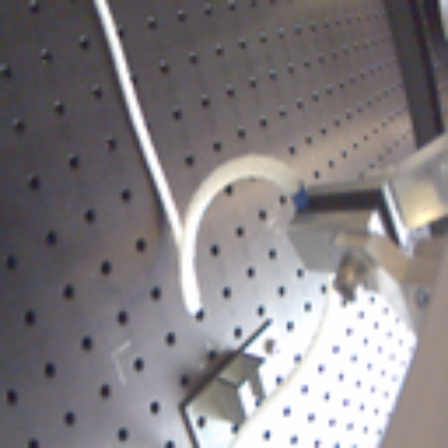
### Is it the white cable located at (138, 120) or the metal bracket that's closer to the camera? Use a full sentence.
Of the metal bracket and the white cable located at (138, 120), the one nearer the lens is the white cable.

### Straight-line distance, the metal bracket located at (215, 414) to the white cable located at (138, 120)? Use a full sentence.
In the real scene, the metal bracket located at (215, 414) and the white cable located at (138, 120) are separated by 15.6 centimetres, point to point.

